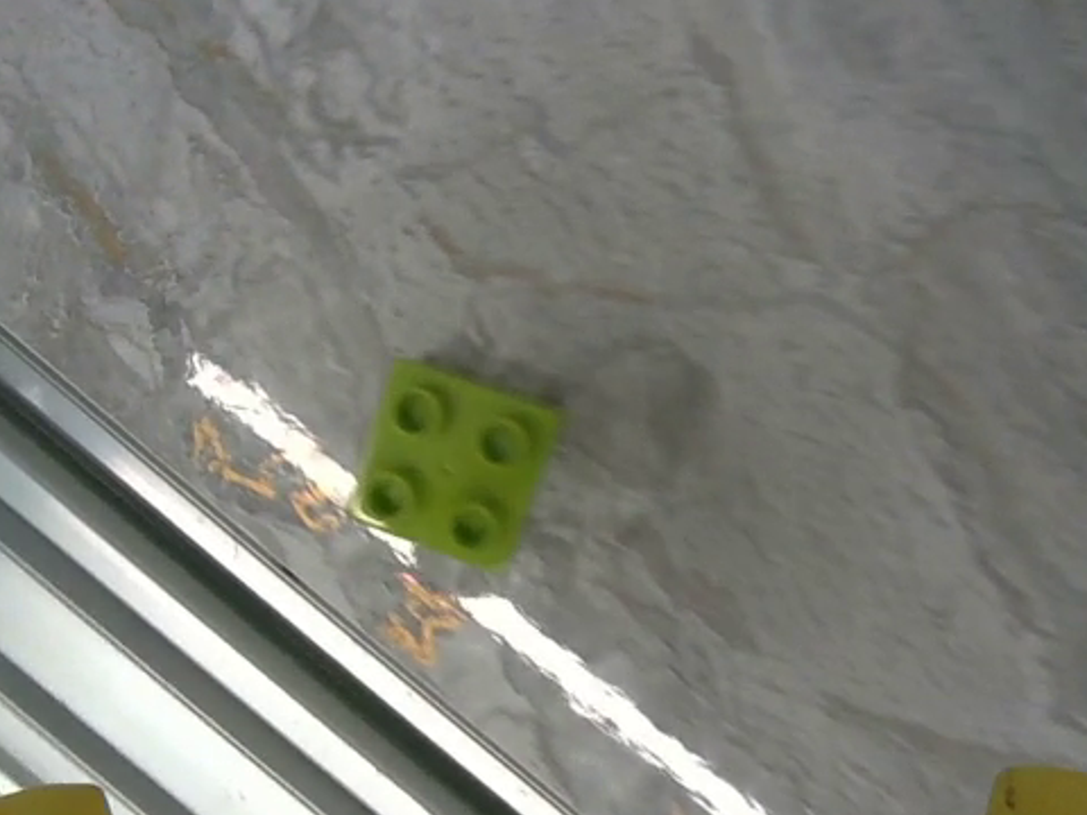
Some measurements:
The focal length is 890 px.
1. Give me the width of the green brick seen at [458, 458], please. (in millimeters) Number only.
31
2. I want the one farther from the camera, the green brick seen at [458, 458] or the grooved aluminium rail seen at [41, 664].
grooved aluminium rail
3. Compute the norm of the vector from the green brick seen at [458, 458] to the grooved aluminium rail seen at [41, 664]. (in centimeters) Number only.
11
